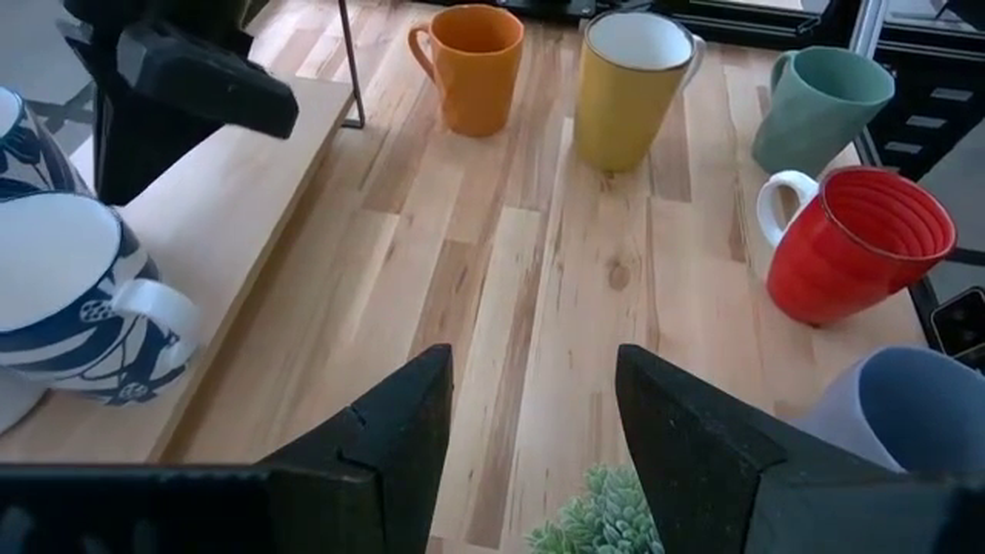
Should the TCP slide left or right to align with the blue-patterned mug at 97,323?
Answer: left
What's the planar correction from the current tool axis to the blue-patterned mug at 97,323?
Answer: left: 7.6 inches, down: 1.6 inches
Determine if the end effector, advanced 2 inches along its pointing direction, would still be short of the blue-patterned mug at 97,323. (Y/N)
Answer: Y
